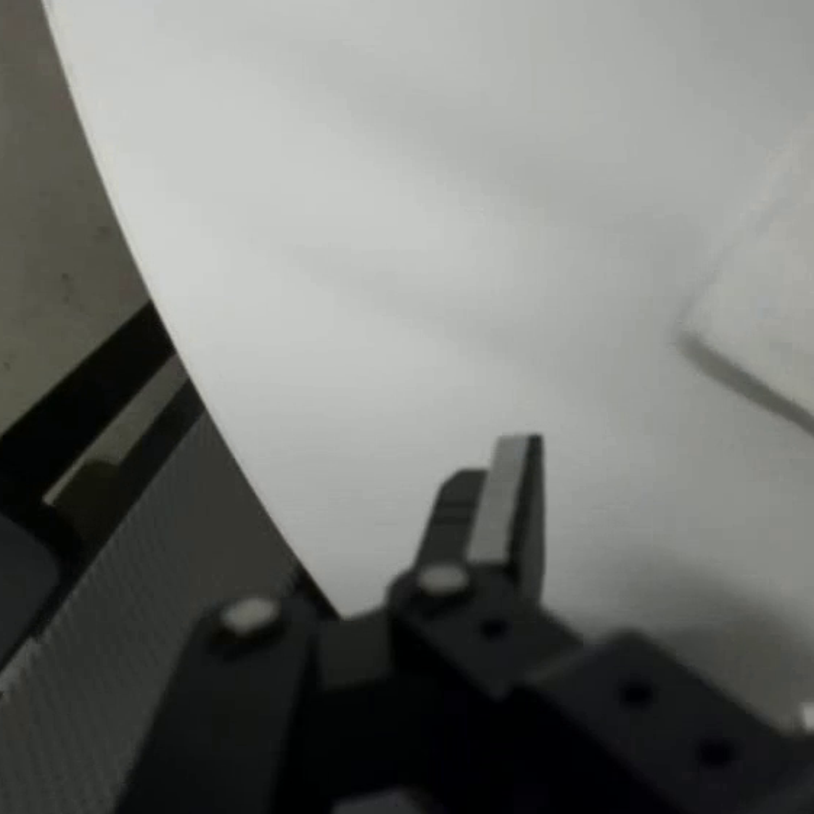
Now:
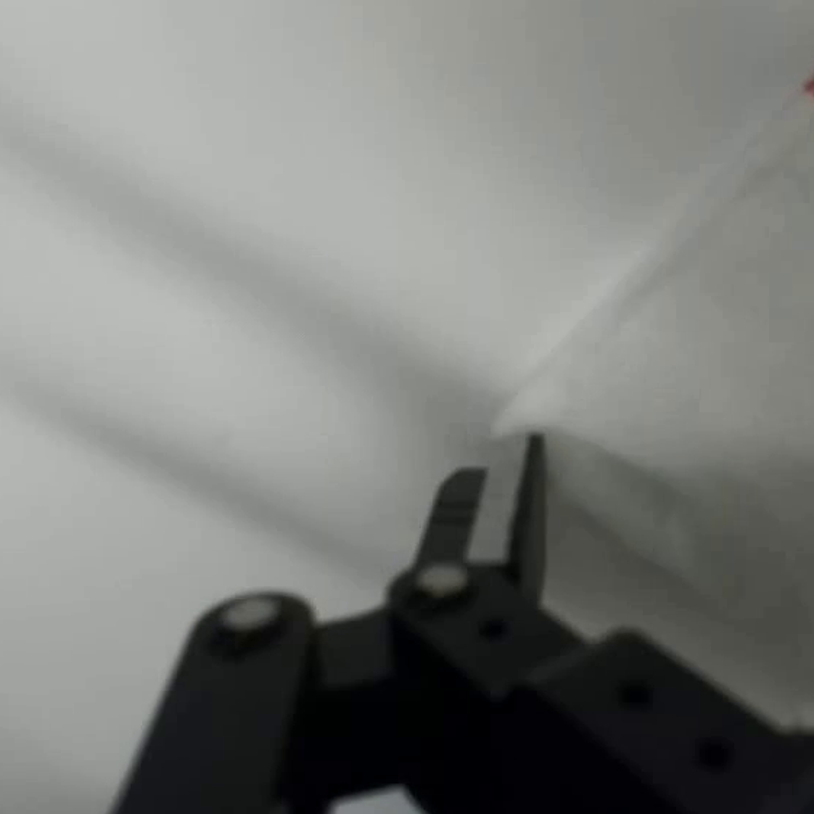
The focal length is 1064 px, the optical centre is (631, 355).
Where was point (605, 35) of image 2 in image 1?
[733, 65]
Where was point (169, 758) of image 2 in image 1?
on the gripper
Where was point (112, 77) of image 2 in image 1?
[449, 117]
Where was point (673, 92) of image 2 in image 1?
[775, 94]
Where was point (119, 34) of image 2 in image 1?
[454, 91]
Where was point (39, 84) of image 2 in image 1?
[408, 125]
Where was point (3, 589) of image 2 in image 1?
[373, 445]
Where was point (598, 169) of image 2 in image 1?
[733, 144]
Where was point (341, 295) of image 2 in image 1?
[581, 235]
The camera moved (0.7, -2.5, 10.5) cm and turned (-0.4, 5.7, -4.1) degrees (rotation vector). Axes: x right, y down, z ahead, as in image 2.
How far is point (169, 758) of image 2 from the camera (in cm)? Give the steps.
Match in image 1: it moves with the camera, so can't triangulate
Depth by eye ≈ 8.8 cm
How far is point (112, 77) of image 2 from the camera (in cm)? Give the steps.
Match in image 1: (449, 117)
Lens distortion: small
Corrected for the turn = (449, 117) rotated by (0.4, -5.7, 4.1) degrees = (356, 87)
Shift in x = 356 - 112 = 244 px
Pixels from centre = 356 - 631 = -275 px
Depth = (focal length × move right - pixels from centre × move ahead) / shift = (1064 × 0.7 - (-275) × 10.5) / 244 = (744.8 - (-2887.5)) / 244 = 3632.3 / 244 = 14.9 cm
